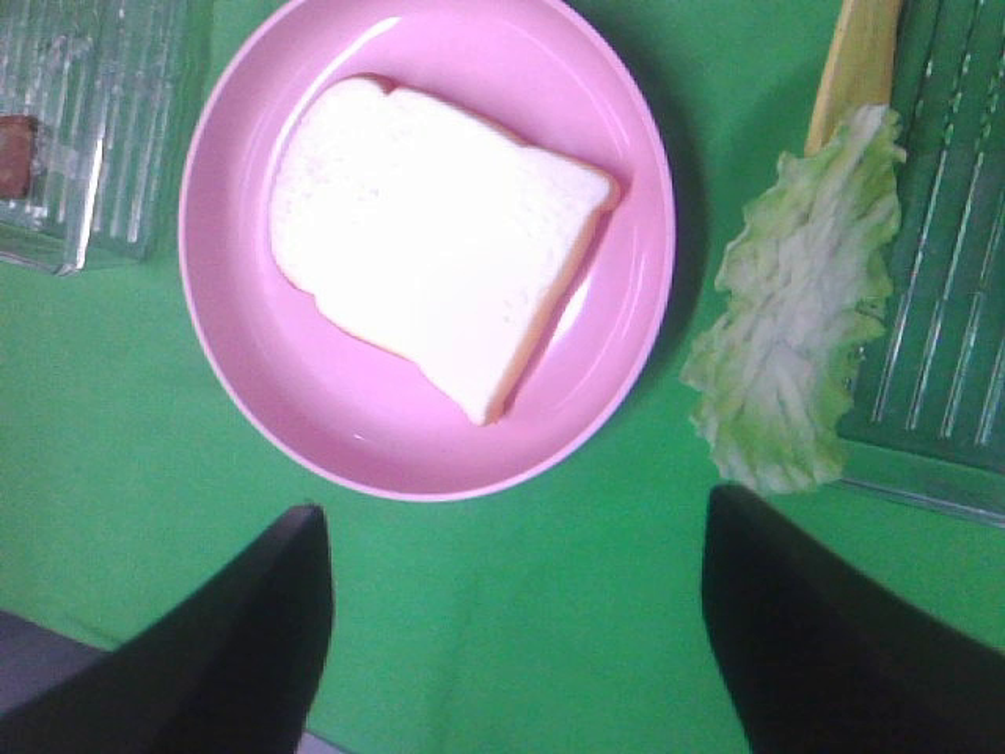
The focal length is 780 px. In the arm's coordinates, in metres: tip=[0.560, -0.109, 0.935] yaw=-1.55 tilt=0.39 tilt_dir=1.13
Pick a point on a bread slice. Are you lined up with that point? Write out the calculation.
Bread slice: pixel (434, 231)
Going straight down, the gripper lands at: (670, 338)
Offset right in the picture ≈ -0.090 m
Offset up in the picture ≈ 0.040 m
Picture right, in the arm's axes = (cos(yaw), sin(yaw)) = (cos(-1.55), sin(-1.55)) = (0.021, -1.000)
Picture up, in the arm's axes = (-sin(yaw), cos(yaw)) = (1.000, 0.021)
Move = offset right * picture right + offset up * picture up = -0.090 * (0.021, -1.000) + 0.040 * (1.000, 0.021) = (0.038, 0.091) m
New position = tip + move = (0.560, -0.109) + (0.038, 0.091) = (0.598, -0.018) m
Length of the move = sqrt(0.038^2 + 0.091^2) = 0.099 m
Lined up (within 0.02 m)? 0.099 >= 0.02, so no
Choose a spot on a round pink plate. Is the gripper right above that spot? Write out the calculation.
Round pink plate: pixel (347, 407)
Going straight down, the gripper lands at: (670, 338)
Offset right in the picture ≈ -0.137 m
Offset up in the picture ≈ -0.038 m
Picture right, in the arm's axes = (cos(yaw), sin(yaw)) = (cos(-1.55), sin(-1.55)) = (0.021, -1.000)
Picture up, in the arm's axes = (-sin(yaw), cos(yaw)) = (1.000, 0.021)
Move = offset right * picture right + offset up * picture up = -0.137 * (0.021, -1.000) + (-0.038) * (1.000, 0.021) = (-0.041, 0.136) m
New position = tip + move = (0.560, -0.109) + (-0.041, 0.136) = (0.519, 0.027) m
Length of the move = sqrt((-0.041)^2 + 0.136^2) = 0.142 m
Lined up (within 0.02 m)? 0.142 >= 0.02, so no
